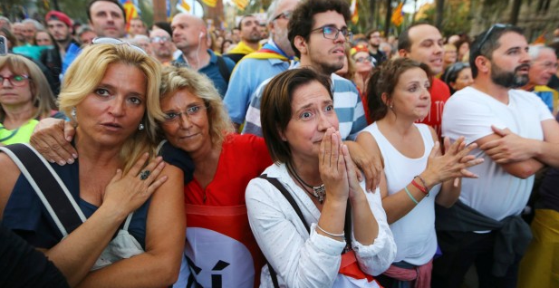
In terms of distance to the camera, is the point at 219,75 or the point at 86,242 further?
the point at 219,75

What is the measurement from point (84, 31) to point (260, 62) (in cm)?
429

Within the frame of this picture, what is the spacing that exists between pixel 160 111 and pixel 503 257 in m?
2.65

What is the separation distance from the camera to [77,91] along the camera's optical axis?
147 cm

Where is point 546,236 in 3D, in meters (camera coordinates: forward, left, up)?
(2.59, -2.23, -0.77)

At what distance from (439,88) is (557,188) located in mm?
1310

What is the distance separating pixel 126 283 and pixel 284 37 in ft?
9.02

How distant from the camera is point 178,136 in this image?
1.76 meters

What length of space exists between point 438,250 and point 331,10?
2116 mm

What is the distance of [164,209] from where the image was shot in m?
1.54

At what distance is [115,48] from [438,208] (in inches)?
97.3

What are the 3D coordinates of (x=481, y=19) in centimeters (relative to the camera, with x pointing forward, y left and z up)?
(2740, -1773, 1093)

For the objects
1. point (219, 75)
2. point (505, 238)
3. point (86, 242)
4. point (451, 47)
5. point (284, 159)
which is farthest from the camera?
point (451, 47)

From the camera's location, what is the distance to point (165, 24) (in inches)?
239

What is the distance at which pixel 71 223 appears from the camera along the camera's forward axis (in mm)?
1401

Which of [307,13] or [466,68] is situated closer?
[307,13]

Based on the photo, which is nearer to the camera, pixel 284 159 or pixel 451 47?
pixel 284 159

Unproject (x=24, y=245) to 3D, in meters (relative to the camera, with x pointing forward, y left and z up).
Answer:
(0.99, 0.79, -0.32)

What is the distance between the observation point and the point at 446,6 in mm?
30540

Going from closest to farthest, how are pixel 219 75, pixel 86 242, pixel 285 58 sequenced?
pixel 86 242 → pixel 285 58 → pixel 219 75

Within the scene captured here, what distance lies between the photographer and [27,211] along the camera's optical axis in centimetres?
133

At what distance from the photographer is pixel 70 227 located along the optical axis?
1.40 m

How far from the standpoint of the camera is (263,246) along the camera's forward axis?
60.1 inches
